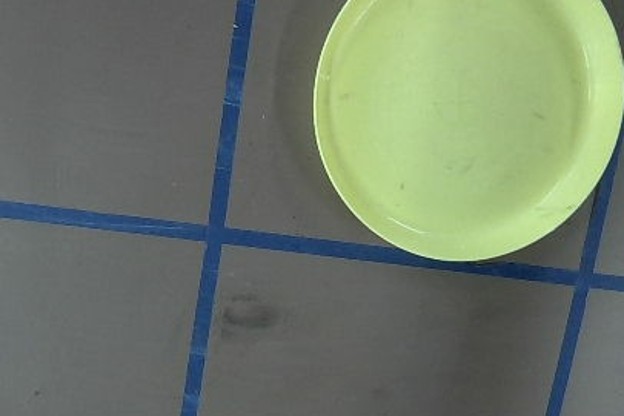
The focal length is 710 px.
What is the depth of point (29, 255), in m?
0.41
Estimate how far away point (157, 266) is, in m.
0.42
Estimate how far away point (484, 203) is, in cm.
43.0
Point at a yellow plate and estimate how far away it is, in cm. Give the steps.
Pixel: (469, 83)
Endpoints: (314, 96), (623, 96)
Size in pixels = 623 − 314 = 309 px
Physical size ≈ 18.3 cm
Depth = focal length × physical size ÷ size in pixels = 710 × 18.3 ÷ 309 = 42.0 cm
